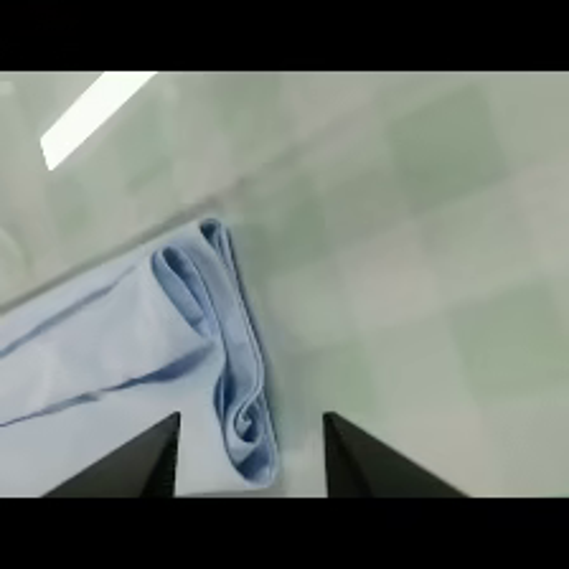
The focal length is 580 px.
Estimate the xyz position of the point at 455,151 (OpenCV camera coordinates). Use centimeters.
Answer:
(8.3, -6.6, 23.2)

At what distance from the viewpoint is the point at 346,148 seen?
261 mm

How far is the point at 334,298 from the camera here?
27.6 cm

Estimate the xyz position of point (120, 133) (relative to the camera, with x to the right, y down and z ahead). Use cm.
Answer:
(-7.6, -11.0, 35.2)

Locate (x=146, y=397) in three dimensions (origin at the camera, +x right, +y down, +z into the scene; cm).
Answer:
(-6.5, 5.2, 37.3)

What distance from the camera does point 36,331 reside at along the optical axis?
43.8cm

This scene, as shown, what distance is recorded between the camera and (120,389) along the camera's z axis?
388mm

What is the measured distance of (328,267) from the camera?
0.28m

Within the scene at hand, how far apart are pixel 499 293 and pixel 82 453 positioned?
12.44 inches

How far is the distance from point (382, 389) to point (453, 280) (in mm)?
60

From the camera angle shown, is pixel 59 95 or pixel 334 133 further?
pixel 59 95

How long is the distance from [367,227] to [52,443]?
12.20 inches

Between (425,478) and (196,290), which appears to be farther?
(196,290)

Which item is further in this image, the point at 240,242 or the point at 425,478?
the point at 240,242

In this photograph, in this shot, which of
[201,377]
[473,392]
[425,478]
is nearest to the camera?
[425,478]

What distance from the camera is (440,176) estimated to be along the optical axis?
9.32 inches

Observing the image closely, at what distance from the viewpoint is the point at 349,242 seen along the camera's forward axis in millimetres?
267

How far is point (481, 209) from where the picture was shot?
0.23m

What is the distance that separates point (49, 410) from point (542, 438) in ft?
1.13

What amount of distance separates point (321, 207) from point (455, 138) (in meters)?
0.07

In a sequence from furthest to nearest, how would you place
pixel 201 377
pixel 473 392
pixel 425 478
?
pixel 201 377
pixel 473 392
pixel 425 478

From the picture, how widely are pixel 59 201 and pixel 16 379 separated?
152mm

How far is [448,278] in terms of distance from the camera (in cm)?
24.1
